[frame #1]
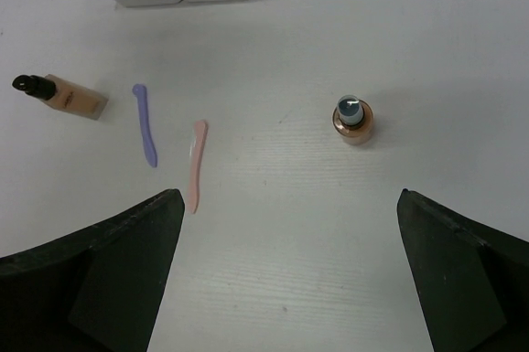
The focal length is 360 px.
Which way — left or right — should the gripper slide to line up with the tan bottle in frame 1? Left.
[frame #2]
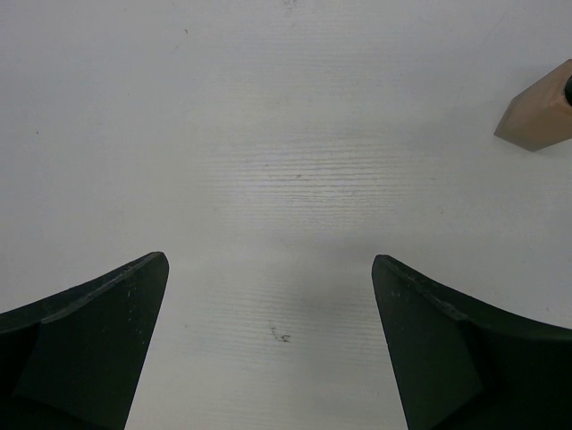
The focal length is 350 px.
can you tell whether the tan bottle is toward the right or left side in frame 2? Right.
